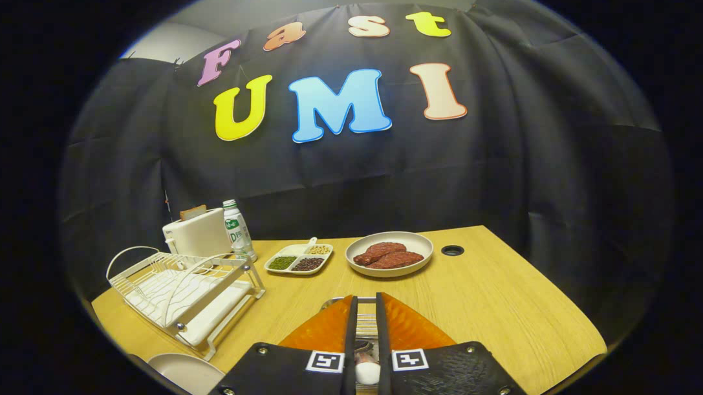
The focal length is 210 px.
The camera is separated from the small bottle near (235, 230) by 490 millimetres.
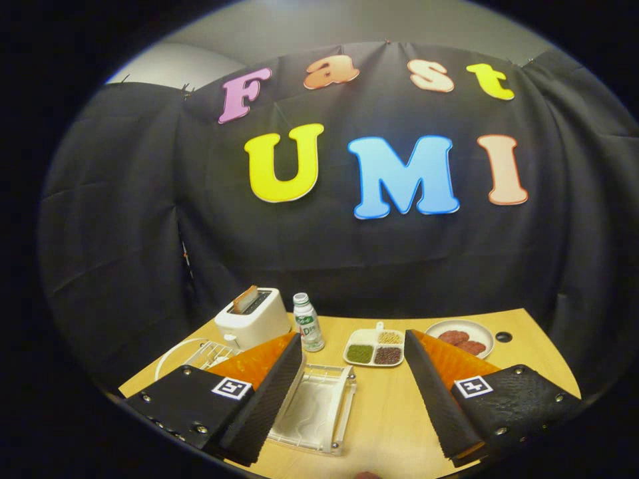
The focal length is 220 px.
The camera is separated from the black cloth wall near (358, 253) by 713 millimetres.
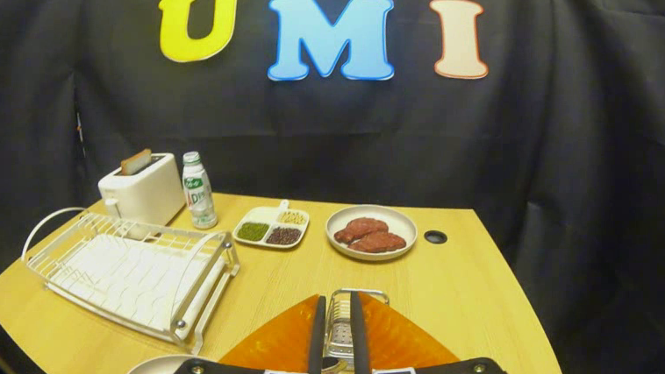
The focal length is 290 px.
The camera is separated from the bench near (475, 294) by 425 millimetres.
